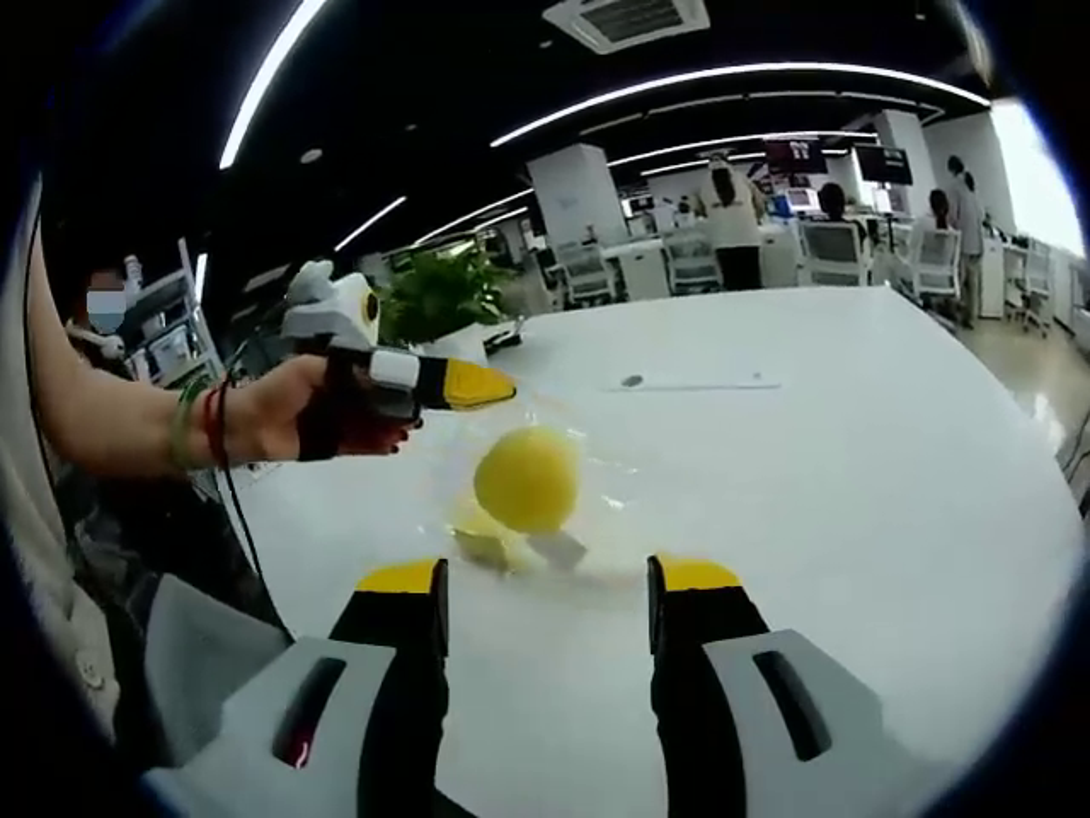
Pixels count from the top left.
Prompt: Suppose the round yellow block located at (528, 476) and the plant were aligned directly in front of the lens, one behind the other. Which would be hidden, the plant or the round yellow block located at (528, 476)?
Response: the plant

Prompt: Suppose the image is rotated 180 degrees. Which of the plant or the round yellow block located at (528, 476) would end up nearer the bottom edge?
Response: the plant

